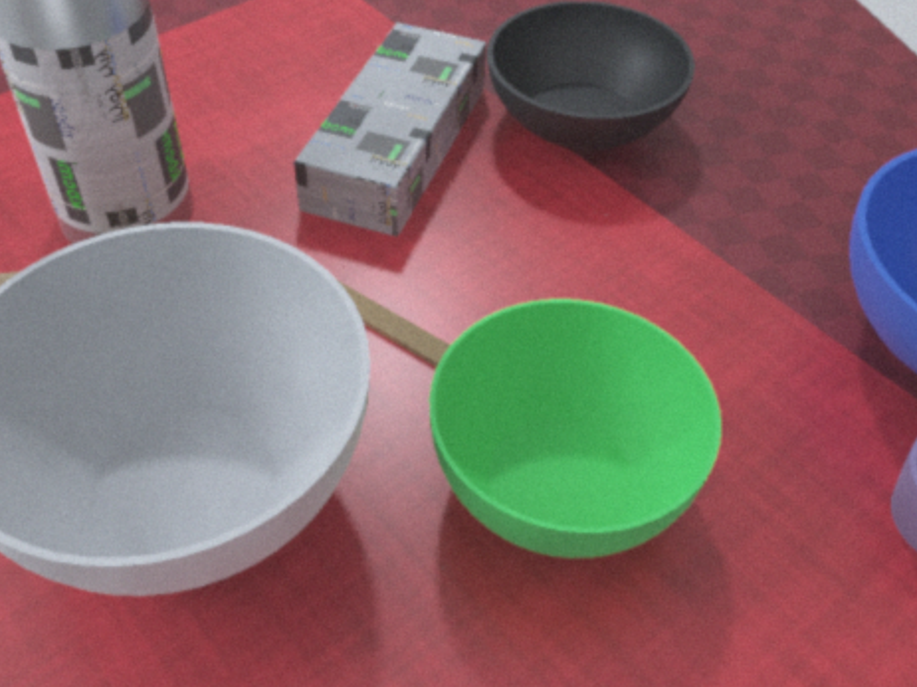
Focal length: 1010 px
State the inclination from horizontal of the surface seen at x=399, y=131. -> Roughly 0 degrees.
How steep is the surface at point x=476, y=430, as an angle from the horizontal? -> Roughly 49 degrees.
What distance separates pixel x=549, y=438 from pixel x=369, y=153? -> Roughly 17 cm.
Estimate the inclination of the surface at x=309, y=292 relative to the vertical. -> Roughly 10 degrees.
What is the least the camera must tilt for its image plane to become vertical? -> Roughly 49 degrees.
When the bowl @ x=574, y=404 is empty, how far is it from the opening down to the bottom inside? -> Roughly 5 cm.
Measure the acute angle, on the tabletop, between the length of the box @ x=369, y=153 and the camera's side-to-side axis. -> Roughly 70 degrees.
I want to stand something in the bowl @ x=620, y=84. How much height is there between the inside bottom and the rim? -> Roughly 4 cm.
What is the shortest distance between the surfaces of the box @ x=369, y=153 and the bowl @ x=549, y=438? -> Roughly 10 cm.
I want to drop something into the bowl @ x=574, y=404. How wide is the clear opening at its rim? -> Roughly 10 cm.
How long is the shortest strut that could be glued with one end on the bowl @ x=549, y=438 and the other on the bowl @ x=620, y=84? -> Roughly 13 cm.
